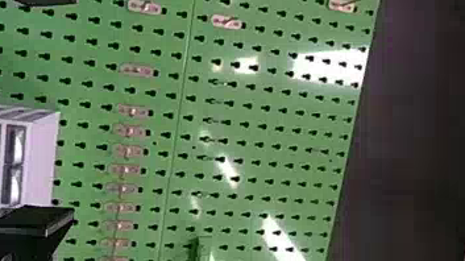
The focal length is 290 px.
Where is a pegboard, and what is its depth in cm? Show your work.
Location: (246, 94)
Opposite edges: (3, 102), (357, 102)
Span in the image = 357 - 3 = 354 px
True span ≈ 90.6 cm
Depth = focal length × true span / span in the image = 290 × 90.6 / 354 = 74.2 cm
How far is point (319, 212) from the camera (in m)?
0.82
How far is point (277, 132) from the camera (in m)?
0.77
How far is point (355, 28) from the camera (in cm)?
76.7
